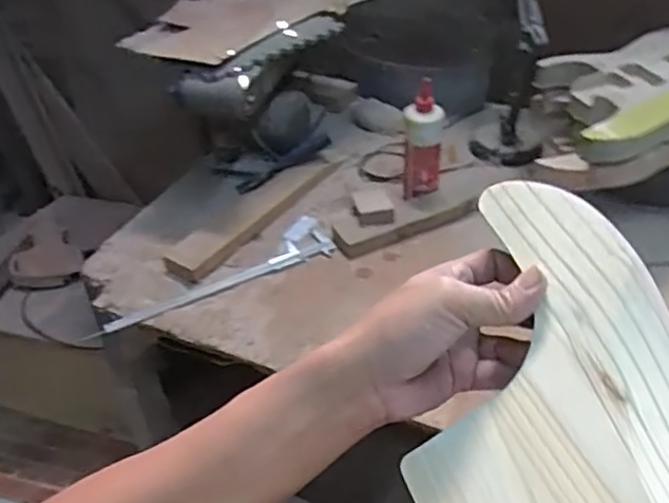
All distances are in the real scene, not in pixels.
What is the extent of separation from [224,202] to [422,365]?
95.9 centimetres

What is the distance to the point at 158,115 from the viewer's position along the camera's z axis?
1811 millimetres

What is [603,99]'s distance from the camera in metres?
1.03

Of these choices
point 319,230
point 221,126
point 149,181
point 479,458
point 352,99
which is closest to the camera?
point 479,458

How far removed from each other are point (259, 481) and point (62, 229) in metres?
1.57

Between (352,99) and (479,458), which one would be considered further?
(352,99)

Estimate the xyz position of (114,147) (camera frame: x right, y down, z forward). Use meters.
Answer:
(-0.651, -0.308, 1.970)

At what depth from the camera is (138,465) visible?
0.38m

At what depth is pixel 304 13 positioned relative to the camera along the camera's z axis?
1.28 m

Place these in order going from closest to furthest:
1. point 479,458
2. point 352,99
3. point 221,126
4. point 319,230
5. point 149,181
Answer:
point 479,458 → point 319,230 → point 221,126 → point 352,99 → point 149,181

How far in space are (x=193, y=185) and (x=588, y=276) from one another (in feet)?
3.39

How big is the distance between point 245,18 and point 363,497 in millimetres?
977

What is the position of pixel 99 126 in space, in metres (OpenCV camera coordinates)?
(-0.679, -0.362, 1.925)

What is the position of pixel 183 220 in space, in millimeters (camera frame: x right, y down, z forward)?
(-285, -59, 1253)

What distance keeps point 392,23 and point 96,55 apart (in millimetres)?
753

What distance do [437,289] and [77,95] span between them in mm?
1716

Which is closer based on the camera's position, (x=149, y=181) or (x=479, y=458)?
(x=479, y=458)

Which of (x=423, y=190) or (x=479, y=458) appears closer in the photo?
(x=479, y=458)

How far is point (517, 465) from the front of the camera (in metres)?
0.35

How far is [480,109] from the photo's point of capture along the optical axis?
1534mm

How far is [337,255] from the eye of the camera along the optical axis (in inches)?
44.37

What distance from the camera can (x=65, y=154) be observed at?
203.6cm

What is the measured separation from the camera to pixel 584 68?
3.561ft
